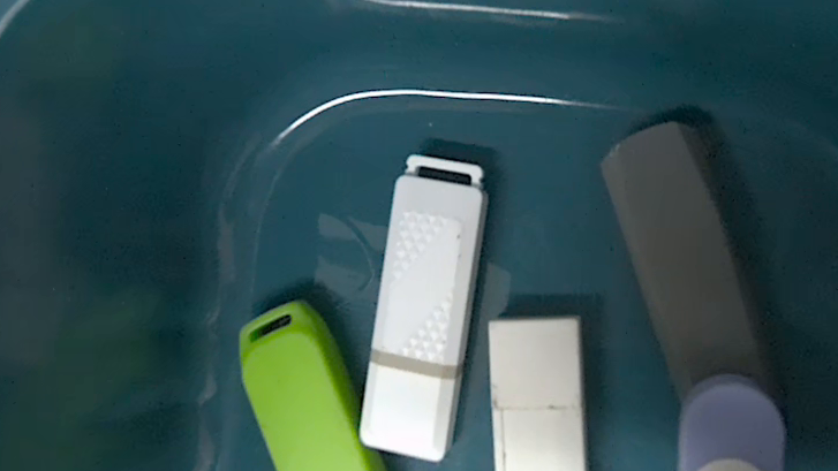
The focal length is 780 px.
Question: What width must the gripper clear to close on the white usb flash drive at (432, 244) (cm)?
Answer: About 1.8 centimetres

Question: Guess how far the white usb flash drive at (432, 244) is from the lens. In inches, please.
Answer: About 6.0 inches

